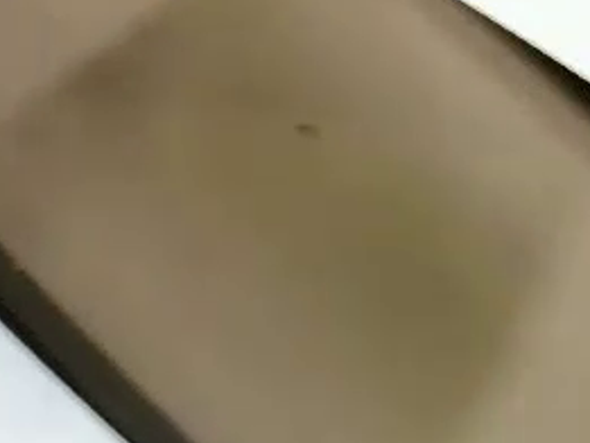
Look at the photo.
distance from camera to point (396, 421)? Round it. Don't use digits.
forty-five centimetres
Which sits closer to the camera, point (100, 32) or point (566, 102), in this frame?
point (100, 32)
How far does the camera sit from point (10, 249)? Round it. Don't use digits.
forty-three centimetres
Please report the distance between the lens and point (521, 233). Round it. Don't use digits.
fifty-five centimetres
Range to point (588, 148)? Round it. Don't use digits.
sixty-two centimetres
